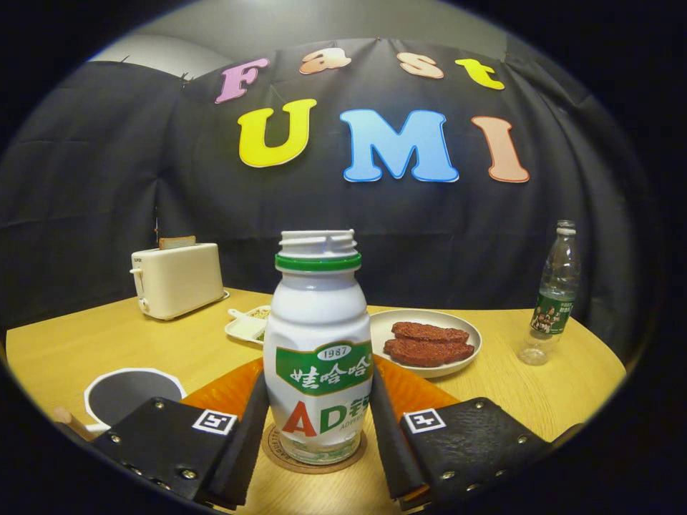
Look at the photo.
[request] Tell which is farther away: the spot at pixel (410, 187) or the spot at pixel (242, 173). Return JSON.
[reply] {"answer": "spot at pixel (242, 173)"}
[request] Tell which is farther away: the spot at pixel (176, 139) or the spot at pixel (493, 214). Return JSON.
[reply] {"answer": "spot at pixel (176, 139)"}
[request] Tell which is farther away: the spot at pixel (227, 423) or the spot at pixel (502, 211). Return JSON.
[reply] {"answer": "spot at pixel (502, 211)"}
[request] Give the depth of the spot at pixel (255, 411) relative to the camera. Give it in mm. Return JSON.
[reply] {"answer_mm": 75}
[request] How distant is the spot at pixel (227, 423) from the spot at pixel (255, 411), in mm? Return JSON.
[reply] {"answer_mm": 23}
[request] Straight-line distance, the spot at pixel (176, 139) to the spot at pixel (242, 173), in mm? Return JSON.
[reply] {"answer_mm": 526}
